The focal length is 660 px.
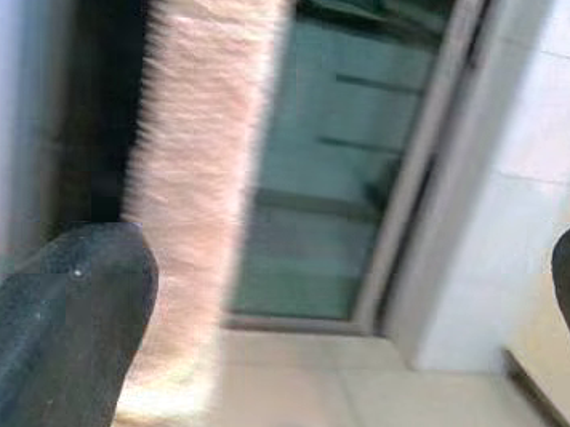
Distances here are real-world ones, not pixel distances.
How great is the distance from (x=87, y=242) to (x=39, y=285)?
1.8cm

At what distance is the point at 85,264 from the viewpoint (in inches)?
3.34

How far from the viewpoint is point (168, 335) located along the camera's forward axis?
0.428 ft

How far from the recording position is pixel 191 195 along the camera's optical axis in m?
0.10

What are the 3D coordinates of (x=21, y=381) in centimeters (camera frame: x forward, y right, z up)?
(6.4, -2.6, -1.6)

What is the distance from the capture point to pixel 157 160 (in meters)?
0.10

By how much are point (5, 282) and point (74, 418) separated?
0.03m

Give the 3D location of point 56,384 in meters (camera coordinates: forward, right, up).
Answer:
(0.070, -0.024, -0.018)

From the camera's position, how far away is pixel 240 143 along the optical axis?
10.7 cm

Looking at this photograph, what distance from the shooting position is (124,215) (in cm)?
9.8

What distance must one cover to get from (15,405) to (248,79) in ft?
0.19

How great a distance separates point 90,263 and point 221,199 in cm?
3.7

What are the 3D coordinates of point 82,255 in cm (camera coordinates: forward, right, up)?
(8.9, -2.8, -0.6)

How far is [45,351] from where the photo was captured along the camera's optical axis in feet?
0.22

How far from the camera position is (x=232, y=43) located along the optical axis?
10.2 centimetres

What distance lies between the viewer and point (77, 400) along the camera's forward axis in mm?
75
